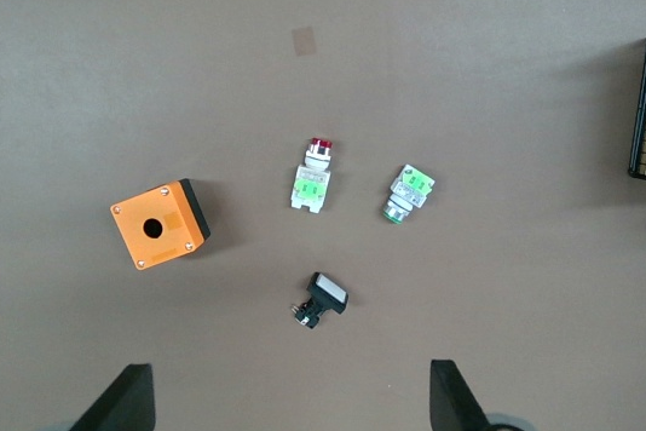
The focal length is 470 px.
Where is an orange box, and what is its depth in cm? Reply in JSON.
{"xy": [163, 227], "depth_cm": 50.1}
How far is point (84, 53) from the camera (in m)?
0.535
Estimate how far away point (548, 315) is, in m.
0.573
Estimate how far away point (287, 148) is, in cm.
54.7
